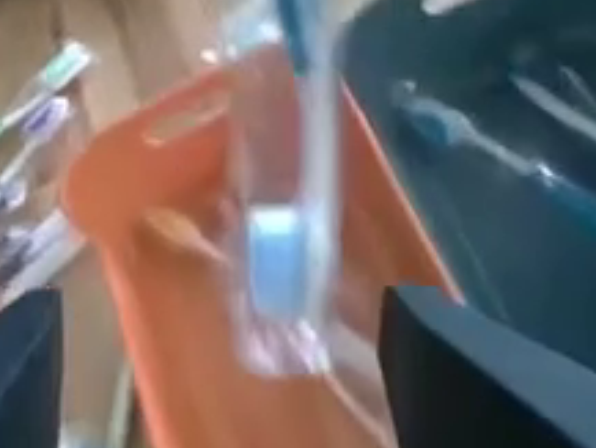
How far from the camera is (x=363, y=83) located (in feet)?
1.380

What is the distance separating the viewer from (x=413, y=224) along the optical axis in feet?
1.163

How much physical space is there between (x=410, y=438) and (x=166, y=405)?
321mm

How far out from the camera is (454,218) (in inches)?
17.13

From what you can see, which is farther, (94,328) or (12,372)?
(94,328)

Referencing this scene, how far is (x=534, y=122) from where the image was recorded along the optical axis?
0.436m

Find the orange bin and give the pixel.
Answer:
(245, 317)

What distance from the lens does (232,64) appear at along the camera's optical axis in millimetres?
420

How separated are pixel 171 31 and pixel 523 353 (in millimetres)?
480

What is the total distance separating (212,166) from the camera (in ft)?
1.511

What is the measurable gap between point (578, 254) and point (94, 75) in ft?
0.981

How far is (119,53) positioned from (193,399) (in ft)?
0.764

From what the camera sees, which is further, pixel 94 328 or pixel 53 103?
pixel 53 103

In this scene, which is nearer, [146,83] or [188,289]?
[188,289]

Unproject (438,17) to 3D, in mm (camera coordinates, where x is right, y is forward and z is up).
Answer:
(63, 424, 96)

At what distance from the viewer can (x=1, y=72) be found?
57.2cm

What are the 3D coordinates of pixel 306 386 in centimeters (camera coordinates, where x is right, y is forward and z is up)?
(0.2, 41.6, -7.3)

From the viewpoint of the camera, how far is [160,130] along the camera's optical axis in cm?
43.4
